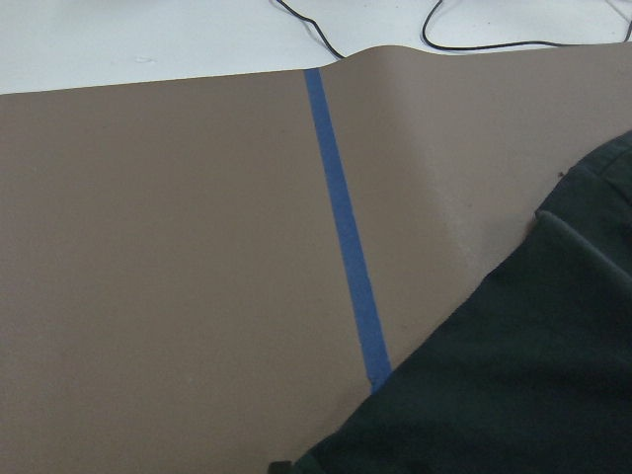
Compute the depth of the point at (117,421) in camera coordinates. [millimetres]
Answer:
174 mm
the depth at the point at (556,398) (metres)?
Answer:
0.175 m
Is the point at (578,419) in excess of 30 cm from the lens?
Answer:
No
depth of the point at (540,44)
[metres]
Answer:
0.515 m
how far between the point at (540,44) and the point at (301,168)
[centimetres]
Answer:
41.1 cm
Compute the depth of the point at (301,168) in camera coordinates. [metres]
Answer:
0.252 m
